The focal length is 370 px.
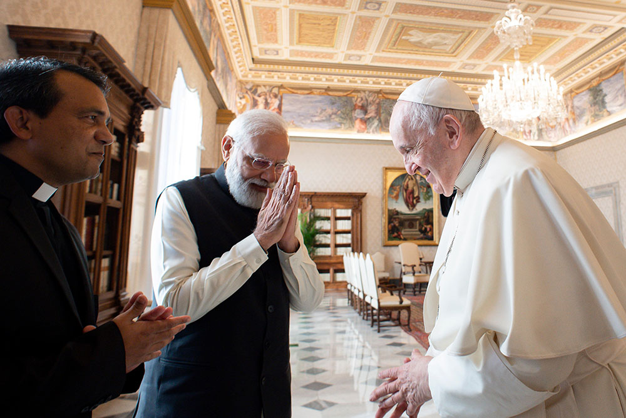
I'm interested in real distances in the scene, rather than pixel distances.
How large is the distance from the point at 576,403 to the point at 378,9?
8496 mm

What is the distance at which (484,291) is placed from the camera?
1094 mm

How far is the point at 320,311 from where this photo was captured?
8016 mm

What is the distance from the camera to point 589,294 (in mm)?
1062

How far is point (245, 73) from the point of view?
10648mm

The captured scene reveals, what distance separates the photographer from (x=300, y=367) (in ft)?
14.6

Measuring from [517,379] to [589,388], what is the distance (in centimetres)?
30

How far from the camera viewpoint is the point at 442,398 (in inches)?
44.5

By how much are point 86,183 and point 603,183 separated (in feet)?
41.4

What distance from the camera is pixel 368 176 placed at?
1163cm

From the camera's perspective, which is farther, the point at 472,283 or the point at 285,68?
the point at 285,68

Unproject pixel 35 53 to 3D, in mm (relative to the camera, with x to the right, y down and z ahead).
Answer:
(-1878, -1050, 2471)

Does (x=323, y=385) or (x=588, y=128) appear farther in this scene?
(x=588, y=128)

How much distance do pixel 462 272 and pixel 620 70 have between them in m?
11.8

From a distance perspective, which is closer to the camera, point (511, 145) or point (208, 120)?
point (511, 145)

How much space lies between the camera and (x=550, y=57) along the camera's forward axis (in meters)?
9.99

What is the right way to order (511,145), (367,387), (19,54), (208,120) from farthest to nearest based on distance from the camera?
(208,120)
(367,387)
(19,54)
(511,145)

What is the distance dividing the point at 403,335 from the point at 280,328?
5093 millimetres

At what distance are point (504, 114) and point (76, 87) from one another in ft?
26.5

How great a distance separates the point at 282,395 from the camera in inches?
54.7

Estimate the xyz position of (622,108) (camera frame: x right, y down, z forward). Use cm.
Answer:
(810, -264, 956)

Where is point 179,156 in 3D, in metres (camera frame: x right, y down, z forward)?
(-2.10, -0.82, 5.78)

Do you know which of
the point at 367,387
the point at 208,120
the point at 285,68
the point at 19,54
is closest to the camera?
the point at 19,54
